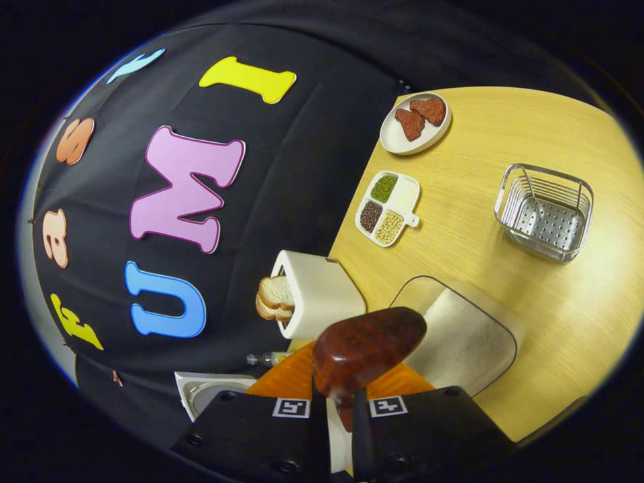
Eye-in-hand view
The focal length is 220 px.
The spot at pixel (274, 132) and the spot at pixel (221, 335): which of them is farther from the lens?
spot at pixel (221, 335)
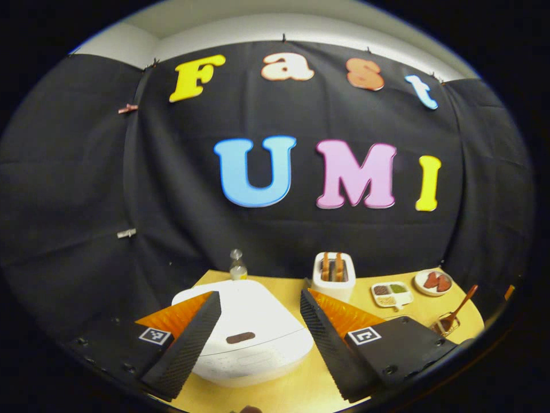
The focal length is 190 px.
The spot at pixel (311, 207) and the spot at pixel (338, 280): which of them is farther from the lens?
spot at pixel (311, 207)
